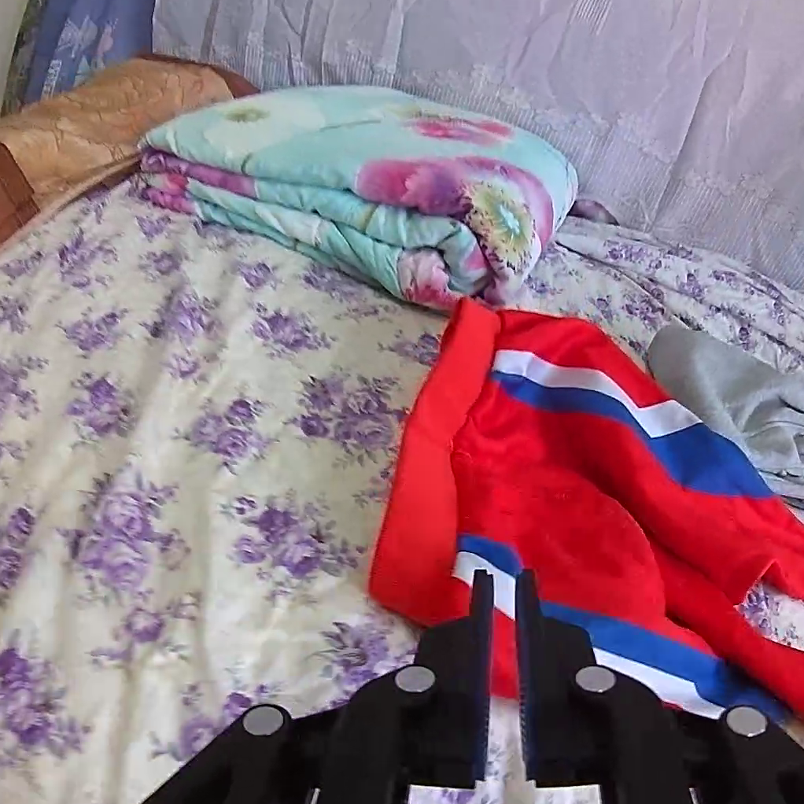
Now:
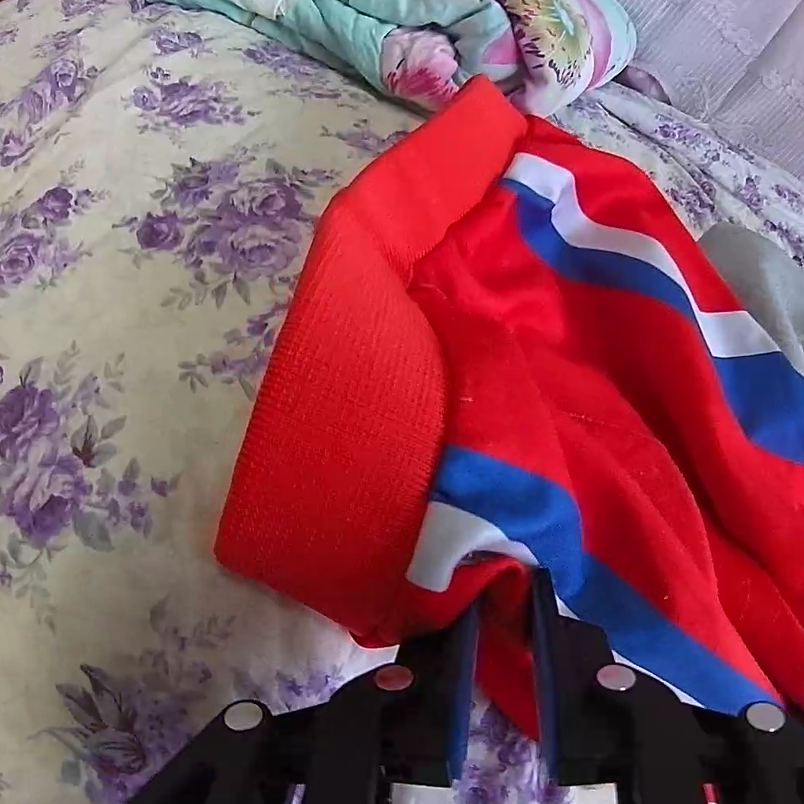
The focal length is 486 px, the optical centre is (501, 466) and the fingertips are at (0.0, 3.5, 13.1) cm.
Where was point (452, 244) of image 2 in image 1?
[470, 420]
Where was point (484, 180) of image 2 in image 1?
[481, 378]
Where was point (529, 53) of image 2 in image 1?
[492, 260]
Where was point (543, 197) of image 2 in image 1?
[517, 375]
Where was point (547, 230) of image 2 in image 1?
[527, 385]
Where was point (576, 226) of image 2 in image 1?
[546, 373]
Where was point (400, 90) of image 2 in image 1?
[415, 299]
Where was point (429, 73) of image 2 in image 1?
[432, 287]
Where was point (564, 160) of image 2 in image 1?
[527, 343]
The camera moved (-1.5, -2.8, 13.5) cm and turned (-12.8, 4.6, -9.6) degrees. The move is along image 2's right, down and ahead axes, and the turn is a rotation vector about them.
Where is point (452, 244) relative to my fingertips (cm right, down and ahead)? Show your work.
Same point in image 1: (470, 420)
Lens distortion: too large to triangulate
Estimated depth: about 15.7 cm
Right of the camera: about -1.7 cm
Down from the camera: about -7.8 cm
Offset = (right, down, depth) - fingertips = (-1.7, -7.8, 15.7) - (0.0, 3.5, 13.1) = (-1.7, -11.3, 2.6) cm
Between the fingers? no
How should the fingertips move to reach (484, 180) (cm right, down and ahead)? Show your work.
Same point in image 1: (481, 378)
Lens distortion: too large to triangulate
Estimated depth: about 16.1 cm
Right of the camera: about -0.6 cm
Down from the camera: about -10.9 cm
Offset = (right, down, depth) - fingertips = (-0.6, -10.9, 16.1) - (0.0, 3.5, 13.1) = (-0.6, -14.4, 3.0) cm
Between the fingers? no
